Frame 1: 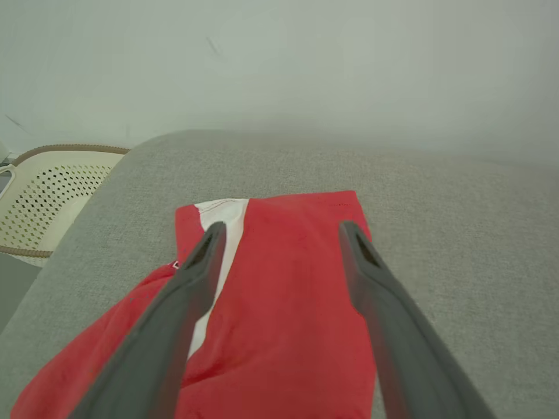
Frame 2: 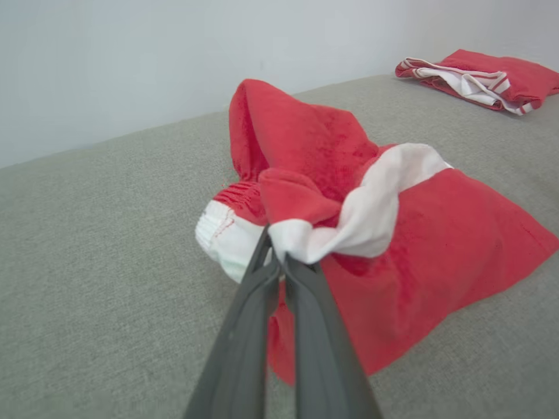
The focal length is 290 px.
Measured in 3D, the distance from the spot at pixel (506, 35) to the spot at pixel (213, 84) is 82.6 centimetres.
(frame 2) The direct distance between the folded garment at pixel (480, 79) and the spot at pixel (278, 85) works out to 34.2 centimetres.
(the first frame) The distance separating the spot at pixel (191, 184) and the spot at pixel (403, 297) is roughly 21.6 centimetres.
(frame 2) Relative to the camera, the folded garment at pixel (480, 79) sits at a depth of 34.8 centimetres.
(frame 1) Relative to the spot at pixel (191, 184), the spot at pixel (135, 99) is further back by 16.2 centimetres.
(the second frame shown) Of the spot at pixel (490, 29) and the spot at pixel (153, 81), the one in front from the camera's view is the spot at pixel (153, 81).
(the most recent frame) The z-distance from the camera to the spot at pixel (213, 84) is 50.2 centimetres.
